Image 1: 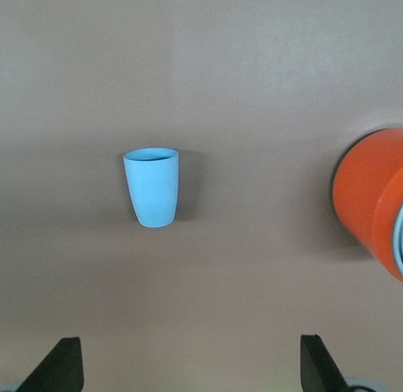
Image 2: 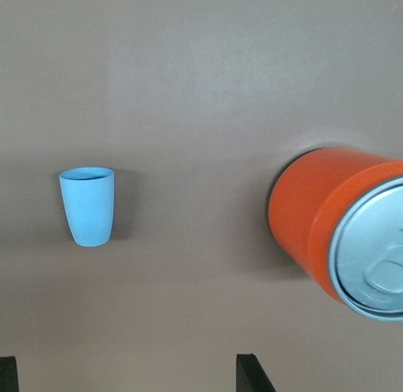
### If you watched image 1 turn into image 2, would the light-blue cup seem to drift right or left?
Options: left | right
left

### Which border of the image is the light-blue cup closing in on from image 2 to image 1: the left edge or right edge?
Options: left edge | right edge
right edge

